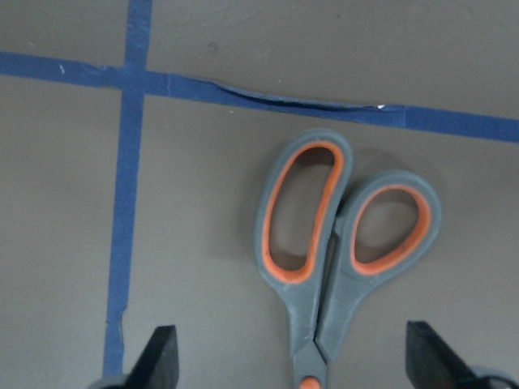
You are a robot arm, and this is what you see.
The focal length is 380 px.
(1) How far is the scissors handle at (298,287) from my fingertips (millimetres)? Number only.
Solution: 19
